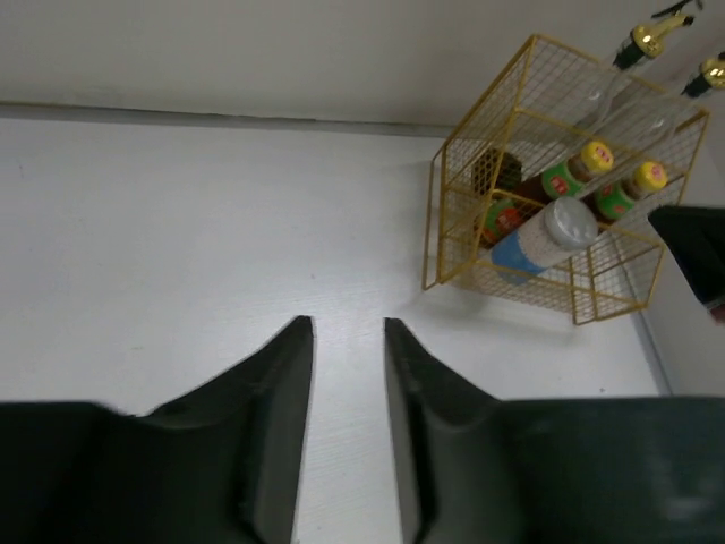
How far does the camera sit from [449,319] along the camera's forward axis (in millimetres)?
586

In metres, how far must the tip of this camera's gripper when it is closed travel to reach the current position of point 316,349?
0.373

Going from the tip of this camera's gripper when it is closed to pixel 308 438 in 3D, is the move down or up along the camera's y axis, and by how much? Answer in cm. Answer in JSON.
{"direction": "down", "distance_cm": 15.6}

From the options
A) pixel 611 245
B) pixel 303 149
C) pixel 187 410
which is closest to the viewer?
pixel 187 410

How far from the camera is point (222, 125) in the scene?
57.0 cm

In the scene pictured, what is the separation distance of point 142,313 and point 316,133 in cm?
32.9

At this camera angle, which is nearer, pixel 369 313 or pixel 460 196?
pixel 369 313

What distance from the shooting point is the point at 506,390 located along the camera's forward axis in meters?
0.579

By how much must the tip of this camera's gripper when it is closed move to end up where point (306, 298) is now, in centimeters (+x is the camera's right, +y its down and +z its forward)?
(-6.5, 0.8, 38.0)

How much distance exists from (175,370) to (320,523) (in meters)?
0.217

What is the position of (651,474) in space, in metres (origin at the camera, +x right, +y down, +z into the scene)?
(0.020, 0.014, 0.031)

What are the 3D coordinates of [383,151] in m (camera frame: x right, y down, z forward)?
(0.026, -0.185, 0.644)

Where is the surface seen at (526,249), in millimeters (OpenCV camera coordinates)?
(178, -31, 490)

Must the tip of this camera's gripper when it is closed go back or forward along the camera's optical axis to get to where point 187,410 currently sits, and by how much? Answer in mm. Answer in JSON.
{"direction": "back", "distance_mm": 78}

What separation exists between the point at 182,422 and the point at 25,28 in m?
0.538

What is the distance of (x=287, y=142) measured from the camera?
59.4 cm

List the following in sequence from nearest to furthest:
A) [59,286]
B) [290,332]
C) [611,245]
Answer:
[290,332], [59,286], [611,245]

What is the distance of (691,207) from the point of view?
30.0cm

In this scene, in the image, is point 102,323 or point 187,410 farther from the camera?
point 102,323

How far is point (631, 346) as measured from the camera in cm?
68.1

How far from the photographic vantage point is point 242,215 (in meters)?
0.537

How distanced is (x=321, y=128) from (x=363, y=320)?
279 mm

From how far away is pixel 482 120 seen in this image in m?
0.668

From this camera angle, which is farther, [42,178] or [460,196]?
[460,196]

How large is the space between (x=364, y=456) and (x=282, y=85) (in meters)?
0.460

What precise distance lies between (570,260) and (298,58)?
49.3 cm

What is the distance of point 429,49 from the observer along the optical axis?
557 millimetres
